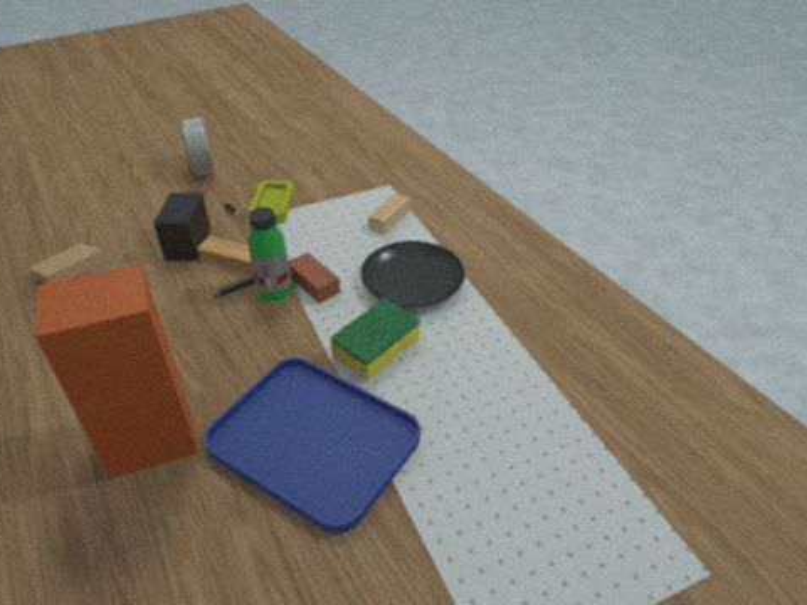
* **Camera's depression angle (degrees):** 42 degrees
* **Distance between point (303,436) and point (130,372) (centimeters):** 18.6 centimetres
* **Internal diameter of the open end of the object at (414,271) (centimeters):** 13.0 centimetres
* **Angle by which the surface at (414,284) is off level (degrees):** 0 degrees
